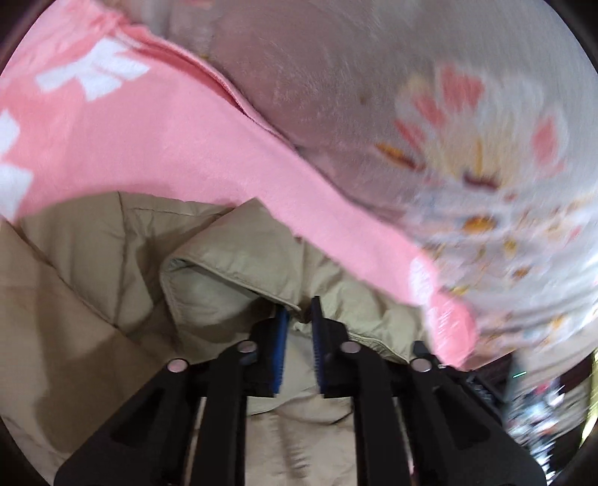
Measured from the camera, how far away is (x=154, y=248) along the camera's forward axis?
111 mm

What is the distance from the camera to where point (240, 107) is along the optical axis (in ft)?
0.713

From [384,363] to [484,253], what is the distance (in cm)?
46.9

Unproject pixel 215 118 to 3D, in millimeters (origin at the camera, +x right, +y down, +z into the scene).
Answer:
(-82, -121, 190)

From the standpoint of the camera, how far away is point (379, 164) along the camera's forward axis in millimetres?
229

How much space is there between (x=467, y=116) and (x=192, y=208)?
223mm

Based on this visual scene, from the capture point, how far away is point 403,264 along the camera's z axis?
0.371 m

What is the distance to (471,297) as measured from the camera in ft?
1.686

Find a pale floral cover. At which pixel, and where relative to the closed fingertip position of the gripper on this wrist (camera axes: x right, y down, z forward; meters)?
(467, 131), offset (0.145, -0.130, 0.011)

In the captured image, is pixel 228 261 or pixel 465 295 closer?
pixel 228 261

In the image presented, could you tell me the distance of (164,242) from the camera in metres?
0.116

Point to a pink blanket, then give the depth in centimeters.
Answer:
(149, 142), 13.9 centimeters

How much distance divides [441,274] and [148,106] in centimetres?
61.3

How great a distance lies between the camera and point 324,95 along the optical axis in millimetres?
174

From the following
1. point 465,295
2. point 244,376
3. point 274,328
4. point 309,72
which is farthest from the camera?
point 465,295

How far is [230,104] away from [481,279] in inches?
25.07

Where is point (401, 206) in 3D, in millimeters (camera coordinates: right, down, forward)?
(142, -50, 295)

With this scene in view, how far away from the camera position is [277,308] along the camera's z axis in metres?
0.109
